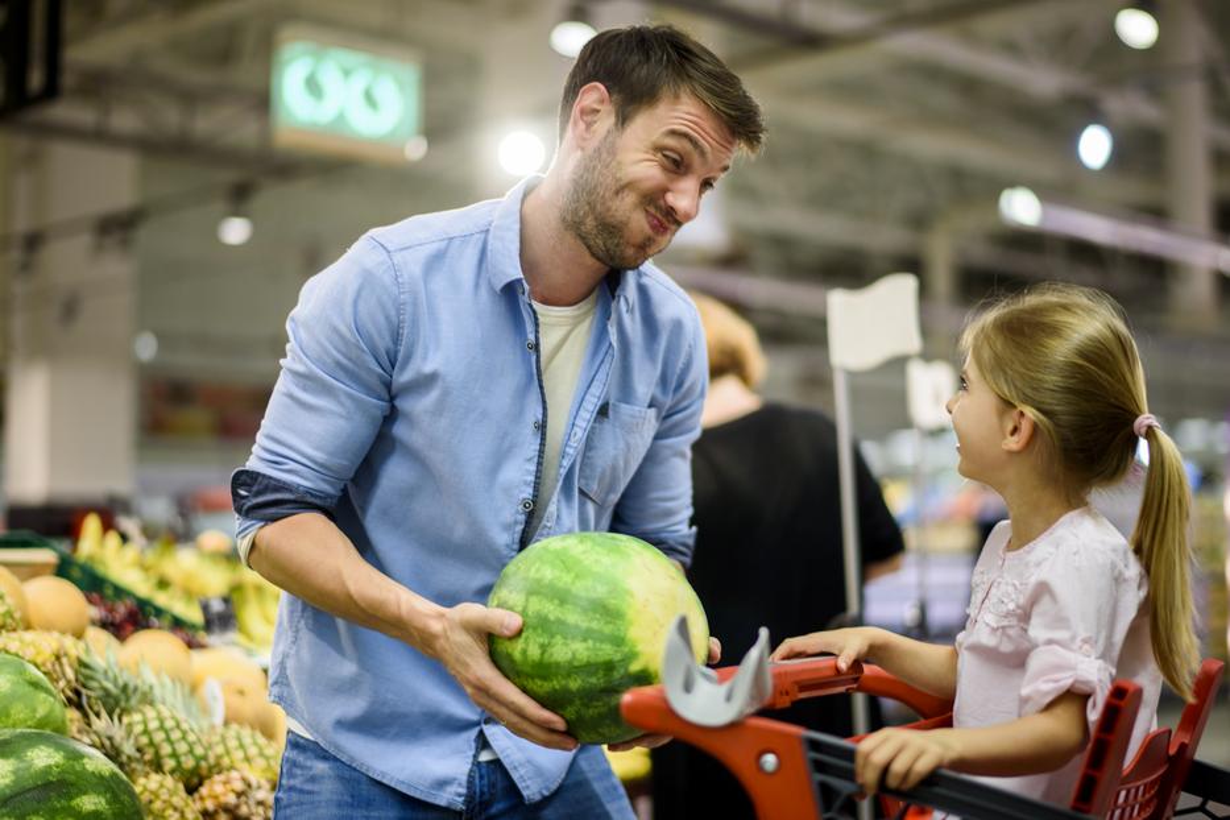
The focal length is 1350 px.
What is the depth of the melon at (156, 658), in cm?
294.5
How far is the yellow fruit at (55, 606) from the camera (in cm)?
278.3
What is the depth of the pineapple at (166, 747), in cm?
237.1
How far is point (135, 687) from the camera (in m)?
2.500
